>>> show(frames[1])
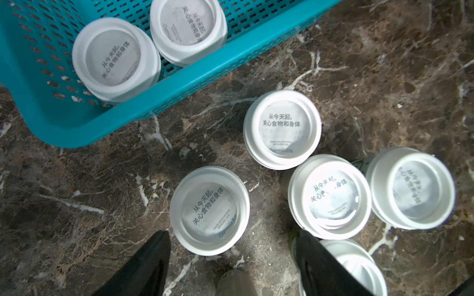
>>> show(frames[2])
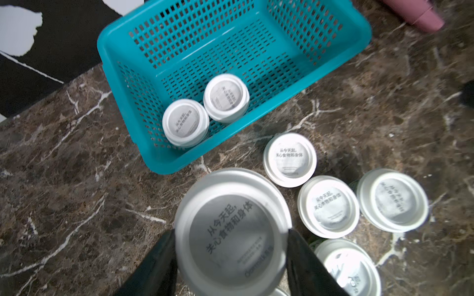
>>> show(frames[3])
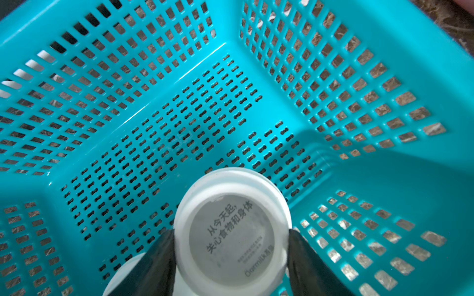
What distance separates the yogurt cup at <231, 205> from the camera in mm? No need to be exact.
100 millimeters
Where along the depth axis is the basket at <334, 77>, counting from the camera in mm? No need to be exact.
121 millimeters
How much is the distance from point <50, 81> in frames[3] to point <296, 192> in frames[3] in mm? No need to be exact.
237 millimeters
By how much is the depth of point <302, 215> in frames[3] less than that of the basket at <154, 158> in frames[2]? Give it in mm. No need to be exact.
55 millimeters
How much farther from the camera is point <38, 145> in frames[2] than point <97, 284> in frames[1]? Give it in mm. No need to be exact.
157 millimeters
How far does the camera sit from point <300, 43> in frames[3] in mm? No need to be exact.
145 millimeters
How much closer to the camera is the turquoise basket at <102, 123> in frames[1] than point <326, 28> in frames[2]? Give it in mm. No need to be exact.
152 millimeters
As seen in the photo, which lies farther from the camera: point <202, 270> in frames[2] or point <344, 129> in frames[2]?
point <344, 129> in frames[2]
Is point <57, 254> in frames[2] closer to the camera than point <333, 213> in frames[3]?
no
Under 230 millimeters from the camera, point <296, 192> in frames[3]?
yes
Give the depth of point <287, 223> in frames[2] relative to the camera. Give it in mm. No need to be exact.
93 millimeters
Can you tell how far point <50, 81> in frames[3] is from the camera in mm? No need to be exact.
132 millimeters
